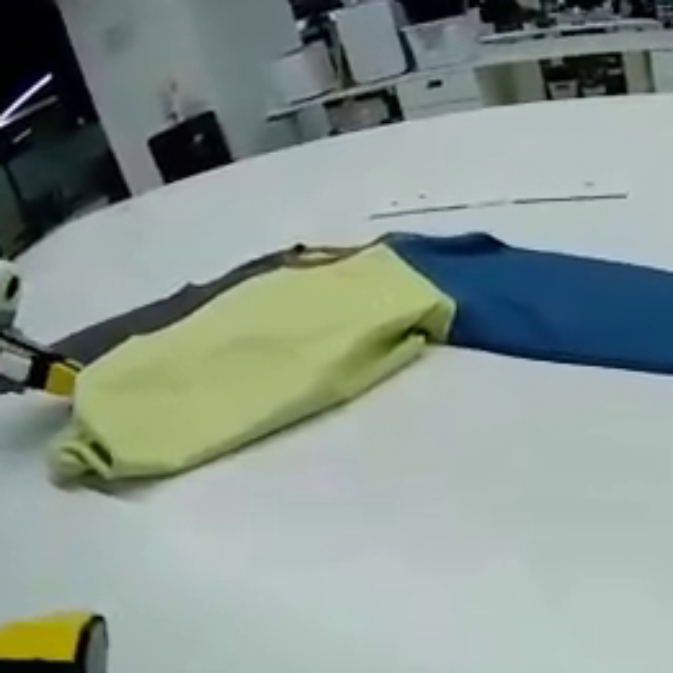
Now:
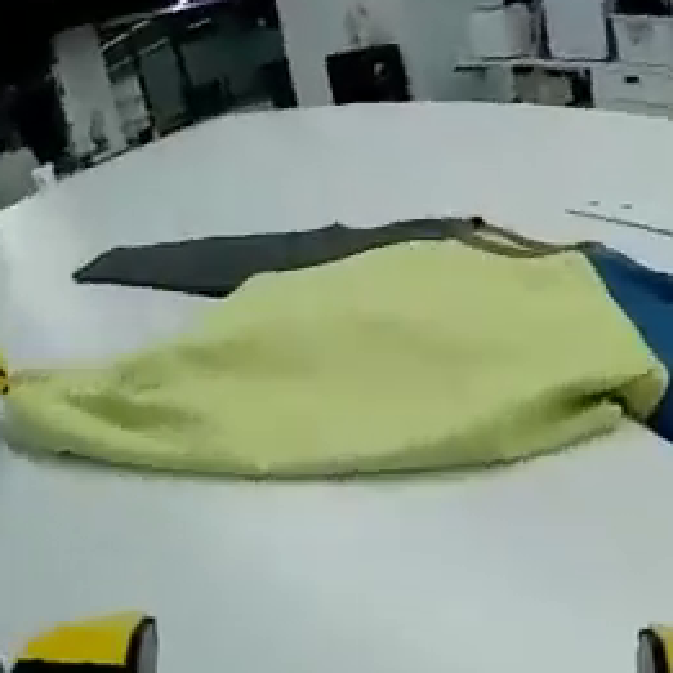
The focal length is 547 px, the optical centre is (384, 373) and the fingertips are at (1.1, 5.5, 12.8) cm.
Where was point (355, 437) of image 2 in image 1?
[227, 424]
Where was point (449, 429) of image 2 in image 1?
[296, 393]
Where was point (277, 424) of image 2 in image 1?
[167, 434]
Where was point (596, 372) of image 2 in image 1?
[397, 316]
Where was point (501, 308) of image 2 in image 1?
[321, 302]
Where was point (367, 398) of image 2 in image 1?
[234, 392]
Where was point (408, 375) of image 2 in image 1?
[262, 367]
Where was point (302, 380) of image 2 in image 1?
[178, 399]
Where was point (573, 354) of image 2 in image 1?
[381, 312]
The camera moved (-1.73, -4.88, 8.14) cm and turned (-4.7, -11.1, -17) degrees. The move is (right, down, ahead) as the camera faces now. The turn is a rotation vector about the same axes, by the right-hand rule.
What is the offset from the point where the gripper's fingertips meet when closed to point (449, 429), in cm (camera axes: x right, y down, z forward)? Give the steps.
Same point in image 1: (296, 393)
Lens distortion: small
Without the rotation = (296, 393) rotated by (4.7, 11.1, 17) degrees = (406, 338)
Parallax in y = 338 - 429 = -91 px
Pixels from centre = 338 - 373 = -35 px
Depth = (focal length · move down - pixels from centre · move ahead) / parallax = (547 · (-4.88) - (-35) · 8.14) / (-91) = (-2669.36 - (-284.9)) / (-91) = -2384.46 / (-91) = 26.2 cm
Right of the camera = (x - centre x) · depth / focal length = (449 - 384) · 26.2 / 547 = 3.1 cm
Down from the camera = (y - centre y) · depth / focal length = (429 - 373) · 26.2 / 547 = 2.7 cm
Offset = (right, down, depth) - fingertips = (3.1, 2.7, 26.2) - (1.1, 5.5, 12.8) = (2.0, -2.8, 13.4) cm
Is that point where the fingertips would close? no
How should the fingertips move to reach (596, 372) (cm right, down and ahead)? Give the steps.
Same point in image 1: (397, 316)
Lens distortion: small
Without the rotation = (397, 316) rotated by (4.7, 11.1, 17) degrees = (528, 291)
Parallax in y = 291 - 372 = -81 px
Pixels from centre = 291 - 373 = -82 px
Depth = (focal length · move down - pixels from centre · move ahead) / parallax = (547 · (-4.88) - (-82) · 8.14) / (-81) = (-2669.36 - (-667.48)) / (-81) = -2001.88 / (-81) = 24.7 cm
Right of the camera ≈ 10.1 cm
Down from the camera ≈ 0.0 cm
Offset = (right, down, depth) - fingertips = (10.1, 0.0, 24.7) - (1.1, 5.5, 12.8) = (9.0, -5.5, 11.9) cm
Is that point where the fingertips would close? no
